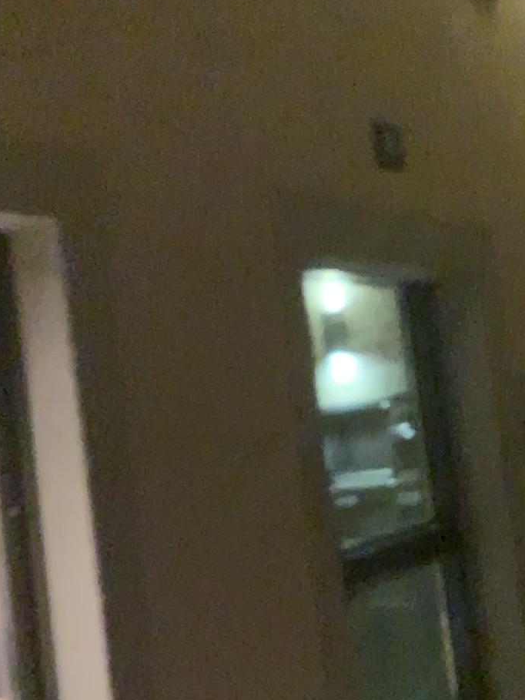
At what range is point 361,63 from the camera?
406 cm

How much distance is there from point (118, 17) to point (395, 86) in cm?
154

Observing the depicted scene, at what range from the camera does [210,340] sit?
10.3 feet

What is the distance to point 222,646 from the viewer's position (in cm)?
299

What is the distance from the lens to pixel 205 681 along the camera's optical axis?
291 centimetres

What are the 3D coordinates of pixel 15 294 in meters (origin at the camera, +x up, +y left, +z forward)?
(0.12, 0.54, 2.77)

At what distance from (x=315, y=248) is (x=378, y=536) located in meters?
1.46

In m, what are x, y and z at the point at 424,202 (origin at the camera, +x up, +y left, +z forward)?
(0.52, -0.57, 4.34)

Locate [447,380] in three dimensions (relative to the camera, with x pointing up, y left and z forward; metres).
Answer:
(-0.12, -0.71, 4.73)

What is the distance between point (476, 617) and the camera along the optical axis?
472 cm

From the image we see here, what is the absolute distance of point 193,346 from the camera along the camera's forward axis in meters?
3.06

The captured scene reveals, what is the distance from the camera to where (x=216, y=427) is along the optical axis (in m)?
3.10

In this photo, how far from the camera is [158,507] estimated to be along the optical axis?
111 inches

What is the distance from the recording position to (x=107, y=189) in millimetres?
2846
